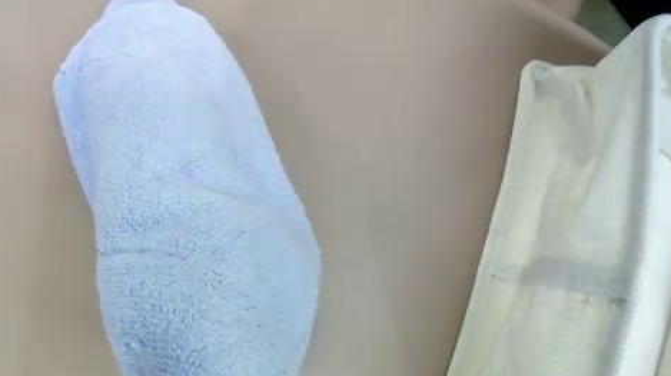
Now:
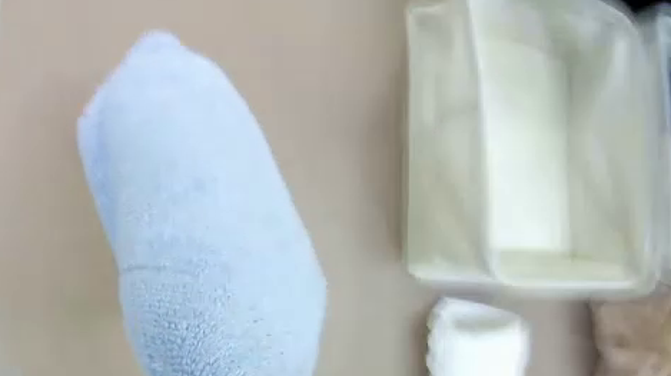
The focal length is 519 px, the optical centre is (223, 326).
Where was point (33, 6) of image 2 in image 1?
out of view
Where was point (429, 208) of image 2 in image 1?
out of view
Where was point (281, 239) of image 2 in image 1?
moved
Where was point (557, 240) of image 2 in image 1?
out of view
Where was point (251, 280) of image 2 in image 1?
moved
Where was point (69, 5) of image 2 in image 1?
out of view
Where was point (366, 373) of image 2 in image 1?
out of view
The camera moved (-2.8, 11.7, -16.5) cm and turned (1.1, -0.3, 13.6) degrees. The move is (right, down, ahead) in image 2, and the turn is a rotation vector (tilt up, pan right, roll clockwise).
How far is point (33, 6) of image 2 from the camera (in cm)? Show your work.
Match in image 1: out of view, so can't triangulate
Estimated depth ~ 38.8 cm
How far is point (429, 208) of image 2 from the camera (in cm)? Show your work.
Match in image 1: out of view, so can't triangulate
Estimated depth ~ 41.3 cm
